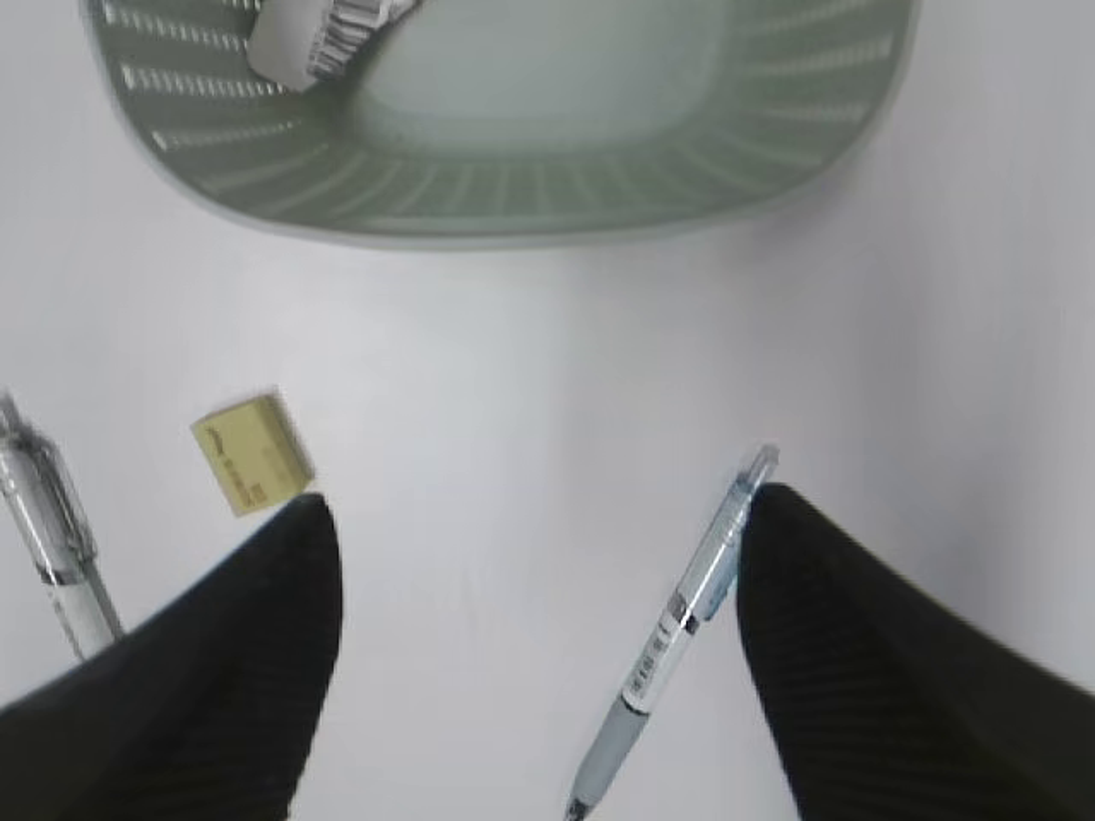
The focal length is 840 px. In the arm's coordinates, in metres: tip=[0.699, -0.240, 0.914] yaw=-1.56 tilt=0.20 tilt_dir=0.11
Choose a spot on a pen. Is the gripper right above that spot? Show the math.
Pen: pixel (36, 486)
Going straight down, the gripper lands at: (542, 362)
Error right in the picture ≈ -0.148 m
Error up in the picture ≈ -0.036 m
Picture right, in the arm's axes = (cos(yaw), sin(yaw)) = (cos(-1.56), sin(-1.56)) = (0.011, -1.000)
Picture up, in the arm's axes = (-sin(yaw), cos(yaw)) = (1.000, 0.011)
Move = error right × picture right + error up × picture up = -0.148 × (0.011, -1.000) + (-0.036) × (1.000, 0.011) = (-0.038, 0.148) m
Goal = tip + move = (0.699, -0.240) + (-0.038, 0.148) = (0.661, -0.092) m
Length of the move = √((-0.038)² + 0.148²) = 0.153 m
Lined up (within 0.02 m)? 0.153 ≥ 0.02, so no
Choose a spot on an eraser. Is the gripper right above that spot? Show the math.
Eraser: pixel (260, 462)
Going straight down, the gripper lands at: (542, 362)
Error right in the picture ≈ -0.082 m
Error up in the picture ≈ -0.028 m
Picture right, in the arm's axes = (cos(yaw), sin(yaw)) = (cos(-1.56), sin(-1.56)) = (0.011, -1.000)
Picture up, in the arm's axes = (-sin(yaw), cos(yaw)) = (1.000, 0.011)
Move = error right × picture right + error up × picture up = -0.082 × (0.011, -1.000) + (-0.028) × (1.000, 0.011) = (-0.029, 0.082) m
Goal = tip + move = (0.699, -0.240) + (-0.029, 0.082) = (0.670, -0.158) m
Length of the move = √((-0.029)² + 0.082²) = 0.087 m
Lined up (within 0.02 m)? 0.087 ≥ 0.02, so no
